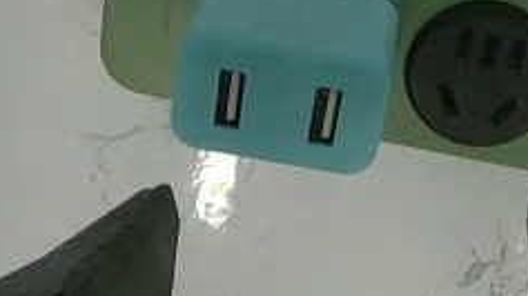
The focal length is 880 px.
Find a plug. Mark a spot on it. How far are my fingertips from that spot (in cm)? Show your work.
Where the fingertips would meet: pixel (350, 205), depth ≈ 14.9 cm
Plug: pixel (290, 43), depth ≈ 16.0 cm
Ahead = object depth - fingertip depth = 16.0 - 14.9 = 1.1 cm
Right of the fingertips ≈ -1.1 cm
Down from the fingertips ≈ -2.8 cm
Distance = sqrt(ahead^2 + right^2 + down^2) = sqrt(1.1^2 + (-1.1)^2 + (-2.8)^2) = 3.2 cm
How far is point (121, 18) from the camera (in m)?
0.21
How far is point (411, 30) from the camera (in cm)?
20.7
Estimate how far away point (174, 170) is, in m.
0.26
